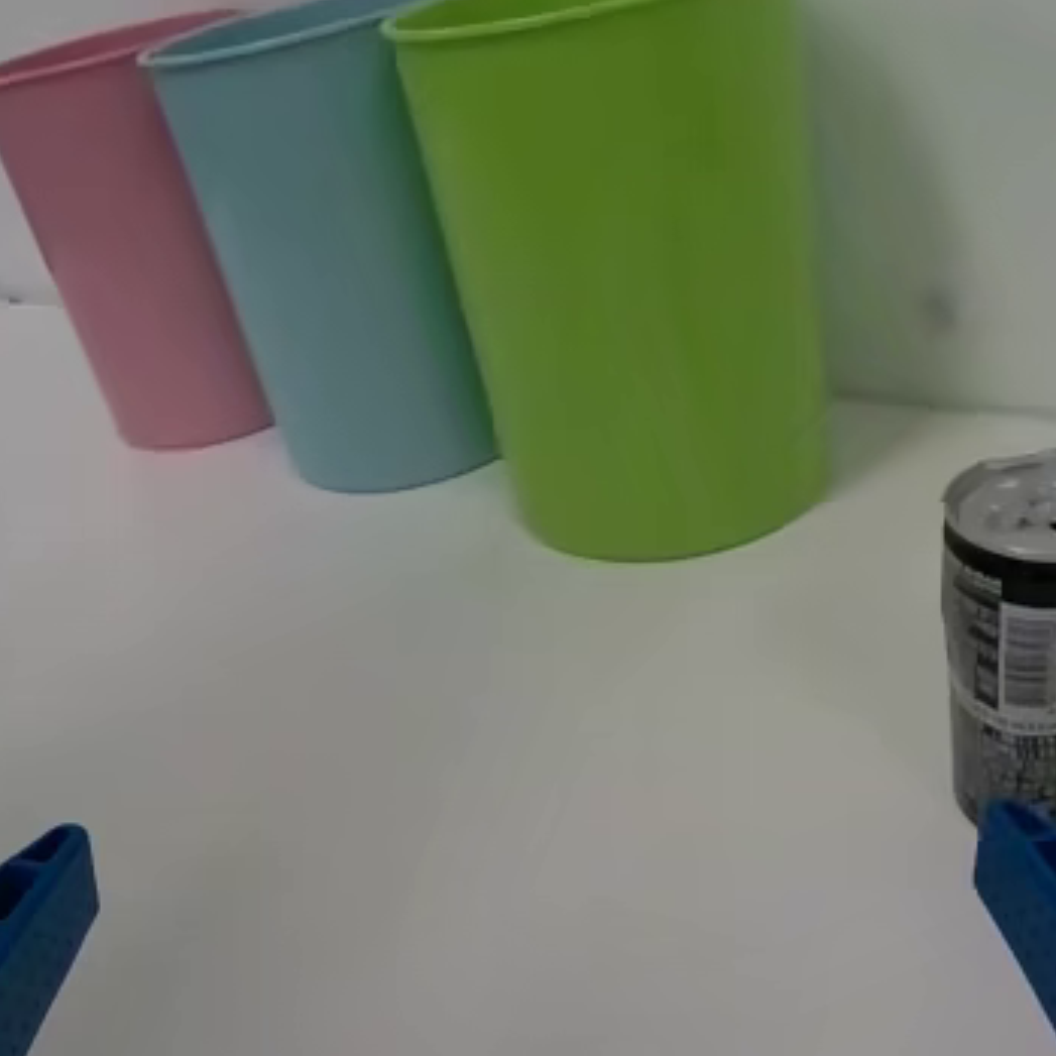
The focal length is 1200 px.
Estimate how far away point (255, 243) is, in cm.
55.5
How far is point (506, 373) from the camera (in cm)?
49.4
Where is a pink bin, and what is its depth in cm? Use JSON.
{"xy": [89, 155], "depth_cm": 62.3}
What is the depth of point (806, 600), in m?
0.462
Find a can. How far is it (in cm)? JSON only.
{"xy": [1054, 600], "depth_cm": 28.9}
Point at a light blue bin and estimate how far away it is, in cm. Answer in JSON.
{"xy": [301, 155], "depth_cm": 52.4}
